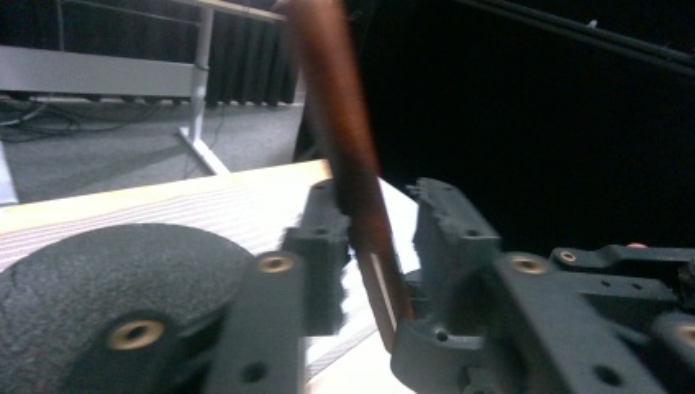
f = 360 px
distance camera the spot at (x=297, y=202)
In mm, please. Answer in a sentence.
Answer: Looking through the camera, the spot at (x=297, y=202) is about 493 millimeters away.
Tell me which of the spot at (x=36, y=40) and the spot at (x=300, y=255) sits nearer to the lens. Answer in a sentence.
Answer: Between the spot at (x=36, y=40) and the spot at (x=300, y=255), the one more in the foreground is the spot at (x=300, y=255).
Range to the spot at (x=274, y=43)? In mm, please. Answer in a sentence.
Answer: The distance between the lens and the spot at (x=274, y=43) is 2422 millimeters.
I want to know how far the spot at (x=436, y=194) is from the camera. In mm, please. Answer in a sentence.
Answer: The spot at (x=436, y=194) is at a depth of 101 millimeters.
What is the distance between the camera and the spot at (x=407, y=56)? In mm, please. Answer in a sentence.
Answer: The spot at (x=407, y=56) lies at roughly 1164 millimeters from the camera.
